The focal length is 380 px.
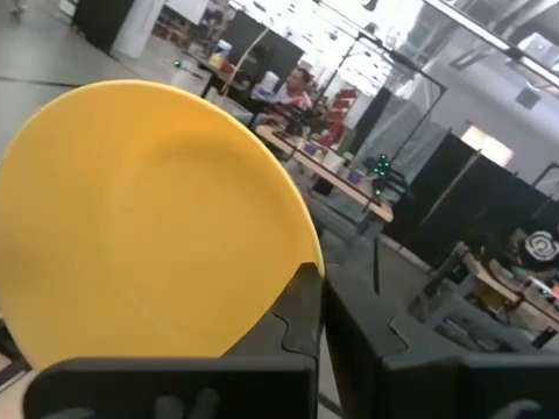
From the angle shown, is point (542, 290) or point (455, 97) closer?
point (542, 290)

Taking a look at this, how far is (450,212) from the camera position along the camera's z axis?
13.846 ft

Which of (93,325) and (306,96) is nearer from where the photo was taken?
(93,325)

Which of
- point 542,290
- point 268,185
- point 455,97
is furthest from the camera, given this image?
point 455,97

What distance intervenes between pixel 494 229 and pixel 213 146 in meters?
4.60

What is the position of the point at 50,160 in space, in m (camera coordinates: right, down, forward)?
(-0.077, -0.017, 0.127)

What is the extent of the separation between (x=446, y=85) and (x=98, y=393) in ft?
14.69

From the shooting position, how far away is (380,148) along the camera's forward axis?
3.88 meters

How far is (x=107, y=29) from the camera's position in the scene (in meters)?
5.39

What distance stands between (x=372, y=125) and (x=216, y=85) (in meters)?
1.60

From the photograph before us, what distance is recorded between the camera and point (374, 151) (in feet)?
12.76

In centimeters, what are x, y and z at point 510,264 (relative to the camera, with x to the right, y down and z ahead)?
(218.5, 52.2, 351.2)

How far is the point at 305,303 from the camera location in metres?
0.08

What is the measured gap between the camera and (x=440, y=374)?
0.134 ft

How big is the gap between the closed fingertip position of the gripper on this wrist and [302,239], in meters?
0.01

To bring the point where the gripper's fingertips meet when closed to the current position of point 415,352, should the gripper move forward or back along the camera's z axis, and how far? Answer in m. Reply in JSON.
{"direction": "back", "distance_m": 0.050}

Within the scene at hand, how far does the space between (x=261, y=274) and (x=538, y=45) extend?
15.185ft

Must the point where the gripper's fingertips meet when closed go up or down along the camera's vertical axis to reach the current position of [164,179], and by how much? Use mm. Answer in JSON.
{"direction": "up", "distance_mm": 30}

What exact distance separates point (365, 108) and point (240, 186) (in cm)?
389.9

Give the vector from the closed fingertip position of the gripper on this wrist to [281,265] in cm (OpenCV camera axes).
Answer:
(-1.1, 0.1, 2.6)

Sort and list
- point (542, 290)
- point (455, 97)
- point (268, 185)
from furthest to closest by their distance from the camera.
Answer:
point (455, 97) > point (542, 290) > point (268, 185)

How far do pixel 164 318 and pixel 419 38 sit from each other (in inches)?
173.77

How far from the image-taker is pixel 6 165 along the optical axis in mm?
122

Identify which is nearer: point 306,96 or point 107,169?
point 107,169

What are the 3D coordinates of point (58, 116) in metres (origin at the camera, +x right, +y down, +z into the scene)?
(-0.068, -0.029, 0.117)

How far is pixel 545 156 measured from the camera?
383.8 cm

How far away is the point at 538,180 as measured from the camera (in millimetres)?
3874
